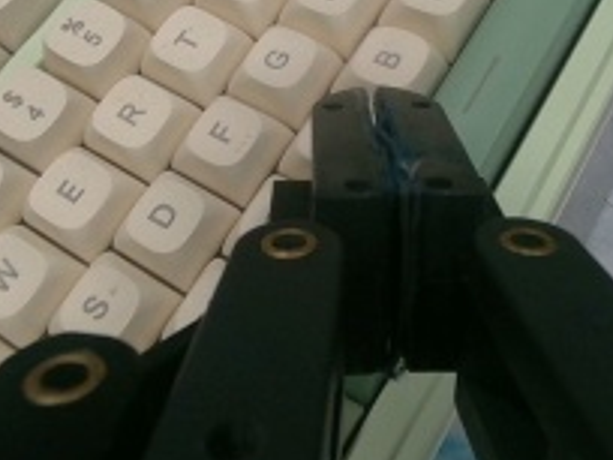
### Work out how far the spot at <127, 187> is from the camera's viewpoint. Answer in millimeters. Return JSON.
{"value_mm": 124}

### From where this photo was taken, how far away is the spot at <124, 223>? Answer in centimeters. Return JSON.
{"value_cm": 12.1}

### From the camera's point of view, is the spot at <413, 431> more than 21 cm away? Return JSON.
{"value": false}

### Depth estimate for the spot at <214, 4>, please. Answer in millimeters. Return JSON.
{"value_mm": 134}

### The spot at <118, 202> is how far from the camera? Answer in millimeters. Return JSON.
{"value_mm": 123}

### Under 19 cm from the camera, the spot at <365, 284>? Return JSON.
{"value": true}

